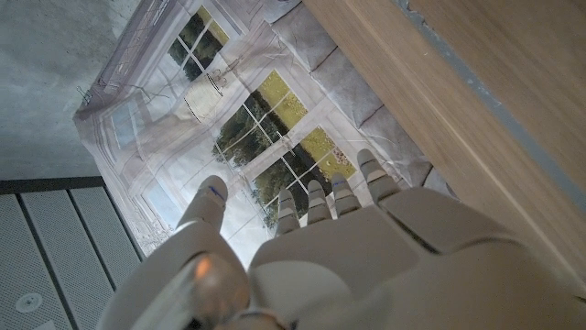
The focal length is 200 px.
Question: Work out how far pixel 225,229 is from the camera's viewpoint.
Answer: 53.0 cm

Question: Say which is nearer to the lens: pixel 305,144 or pixel 467,38.
Answer: pixel 467,38

Question: Along the viewing direction, how far away is pixel 130,184?
Answer: 66.8 cm

